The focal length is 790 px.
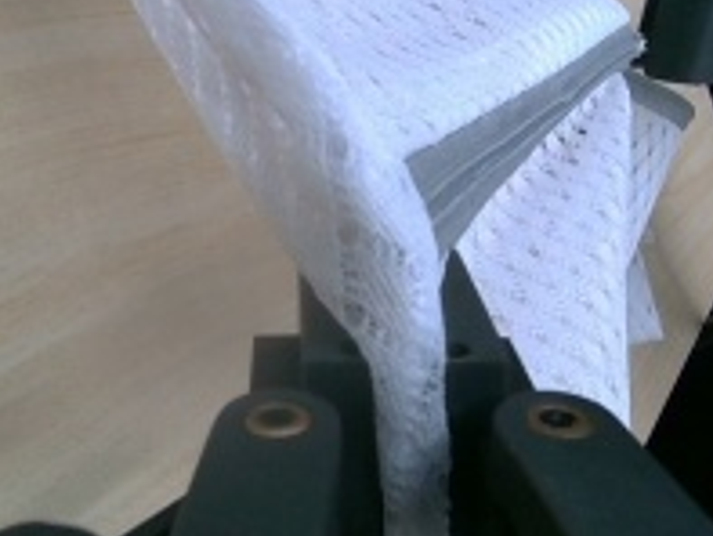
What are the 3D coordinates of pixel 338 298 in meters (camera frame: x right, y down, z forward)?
(-0.002, 0.004, 0.092)

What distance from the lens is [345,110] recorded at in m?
0.090

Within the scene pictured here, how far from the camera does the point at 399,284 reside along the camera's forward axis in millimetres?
87

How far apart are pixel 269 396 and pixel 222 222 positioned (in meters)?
0.092

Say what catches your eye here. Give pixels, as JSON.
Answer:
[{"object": "mesh", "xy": [381, 12]}]

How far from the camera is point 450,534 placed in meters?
0.085

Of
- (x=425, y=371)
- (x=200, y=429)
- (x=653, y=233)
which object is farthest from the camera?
(x=653, y=233)

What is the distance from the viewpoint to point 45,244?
0.428ft

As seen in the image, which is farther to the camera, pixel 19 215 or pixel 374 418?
pixel 19 215

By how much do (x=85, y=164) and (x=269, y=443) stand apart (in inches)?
3.49

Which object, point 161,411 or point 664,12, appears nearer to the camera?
point 161,411

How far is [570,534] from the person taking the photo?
5.9 centimetres

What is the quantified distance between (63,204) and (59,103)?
19 mm

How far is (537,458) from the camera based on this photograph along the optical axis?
0.222 ft

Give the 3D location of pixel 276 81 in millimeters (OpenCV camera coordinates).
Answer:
(-10, -22, 92)

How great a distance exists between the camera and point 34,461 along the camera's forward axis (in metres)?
0.122

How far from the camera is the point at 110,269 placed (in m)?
0.140

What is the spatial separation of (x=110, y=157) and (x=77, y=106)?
0.011 metres
